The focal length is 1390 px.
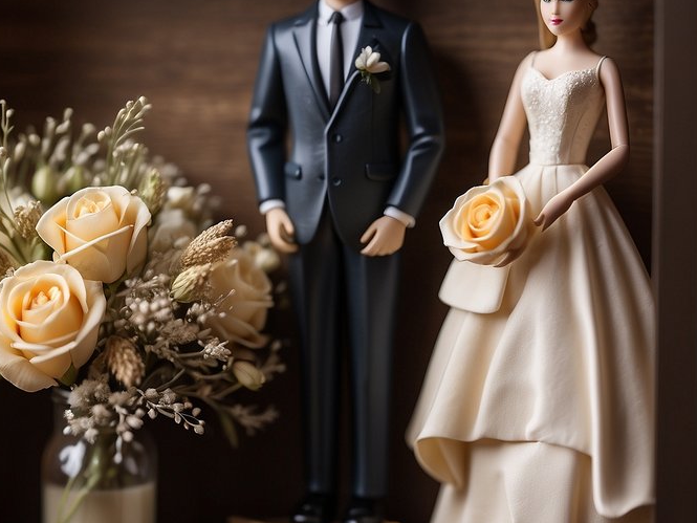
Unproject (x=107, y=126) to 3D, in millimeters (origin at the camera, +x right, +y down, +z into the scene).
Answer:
(-189, -106, 1083)

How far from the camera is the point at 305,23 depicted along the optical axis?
994 millimetres

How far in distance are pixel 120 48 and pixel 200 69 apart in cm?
7

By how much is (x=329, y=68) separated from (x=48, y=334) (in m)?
0.28

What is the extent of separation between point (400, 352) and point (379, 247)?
0.13m

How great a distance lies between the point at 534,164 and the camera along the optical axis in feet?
3.21

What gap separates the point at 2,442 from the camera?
3.62ft

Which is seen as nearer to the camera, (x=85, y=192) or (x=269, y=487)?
(x=85, y=192)

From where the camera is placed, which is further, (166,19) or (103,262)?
(166,19)

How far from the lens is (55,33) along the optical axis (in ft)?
3.53

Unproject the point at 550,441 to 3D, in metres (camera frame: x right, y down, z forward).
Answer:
(0.13, 0.12, 0.94)

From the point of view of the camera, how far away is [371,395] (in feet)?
3.36

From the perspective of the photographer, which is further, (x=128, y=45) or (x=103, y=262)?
(x=128, y=45)

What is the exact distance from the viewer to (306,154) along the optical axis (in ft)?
3.26

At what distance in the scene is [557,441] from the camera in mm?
939

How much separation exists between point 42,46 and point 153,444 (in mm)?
325

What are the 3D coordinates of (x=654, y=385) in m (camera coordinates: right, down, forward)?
(0.19, 0.08, 0.89)

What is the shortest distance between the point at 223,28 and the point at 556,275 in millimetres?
323

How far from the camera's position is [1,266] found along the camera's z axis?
91cm

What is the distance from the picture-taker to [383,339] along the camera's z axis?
1.02 m

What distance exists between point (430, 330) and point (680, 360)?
250 mm
